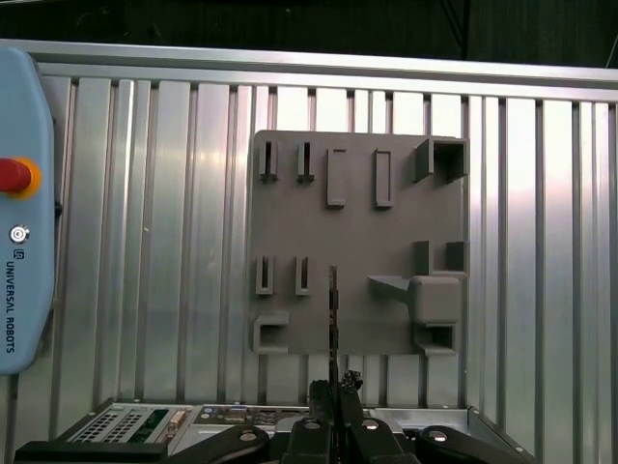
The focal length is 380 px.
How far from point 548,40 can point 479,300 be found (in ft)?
4.13

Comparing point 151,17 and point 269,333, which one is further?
point 151,17

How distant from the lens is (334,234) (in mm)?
372

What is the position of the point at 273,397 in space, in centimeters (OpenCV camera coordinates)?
(-3.3, 15.5, 36.8)

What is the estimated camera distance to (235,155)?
0.38 m

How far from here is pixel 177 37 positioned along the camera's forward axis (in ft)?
3.82

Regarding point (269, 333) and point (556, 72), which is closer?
point (269, 333)

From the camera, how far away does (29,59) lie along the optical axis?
0.34m

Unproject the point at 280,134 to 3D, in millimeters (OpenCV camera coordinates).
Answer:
(-26, -100, 373)

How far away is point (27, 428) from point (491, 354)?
450 mm

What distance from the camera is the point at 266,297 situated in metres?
0.37

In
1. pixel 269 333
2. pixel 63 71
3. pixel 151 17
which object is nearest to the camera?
pixel 269 333

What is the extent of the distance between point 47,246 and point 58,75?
0.17 meters

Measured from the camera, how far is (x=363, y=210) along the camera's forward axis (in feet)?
1.23

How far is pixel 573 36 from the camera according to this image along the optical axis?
4.051ft

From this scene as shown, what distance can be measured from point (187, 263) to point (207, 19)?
107.7 cm

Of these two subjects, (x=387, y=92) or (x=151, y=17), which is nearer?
(x=387, y=92)

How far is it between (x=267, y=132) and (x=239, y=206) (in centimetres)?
7.7

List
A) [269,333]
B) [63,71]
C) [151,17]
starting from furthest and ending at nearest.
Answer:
1. [151,17]
2. [63,71]
3. [269,333]

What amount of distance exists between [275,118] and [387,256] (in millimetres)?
177

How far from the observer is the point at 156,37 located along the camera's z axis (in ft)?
3.82

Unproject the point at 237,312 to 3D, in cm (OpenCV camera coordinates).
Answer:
(-6.8, 7.3, 37.1)

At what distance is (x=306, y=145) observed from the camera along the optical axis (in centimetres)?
35.9
